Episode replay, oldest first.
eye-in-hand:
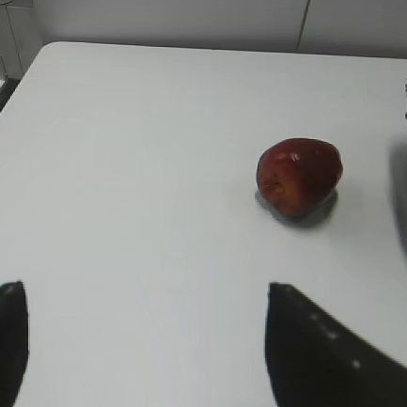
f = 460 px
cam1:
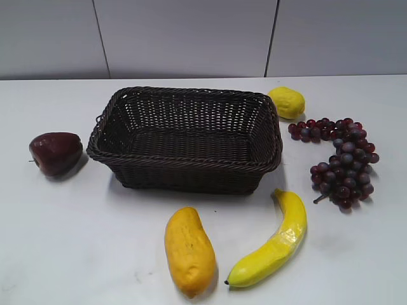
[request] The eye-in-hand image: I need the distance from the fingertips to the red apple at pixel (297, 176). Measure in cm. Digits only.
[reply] 34.2
